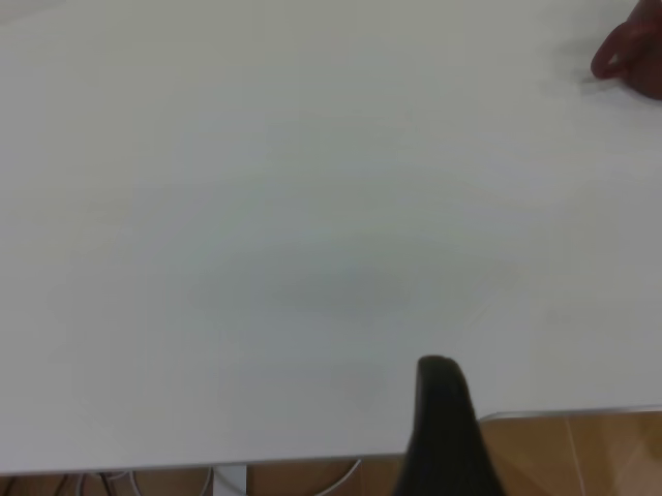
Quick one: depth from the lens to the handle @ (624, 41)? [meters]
Approximately 0.510 m
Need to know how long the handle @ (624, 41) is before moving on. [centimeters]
Approximately 5.5 cm
